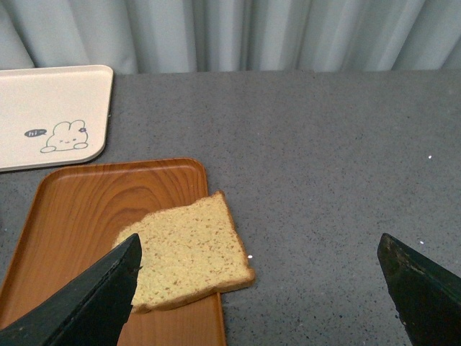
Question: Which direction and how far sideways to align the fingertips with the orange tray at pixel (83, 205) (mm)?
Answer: 197 mm to the left.

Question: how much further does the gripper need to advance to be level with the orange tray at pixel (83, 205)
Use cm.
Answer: Around 22.1 cm.

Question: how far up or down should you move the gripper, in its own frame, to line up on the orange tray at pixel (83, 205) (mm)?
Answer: 145 mm down.

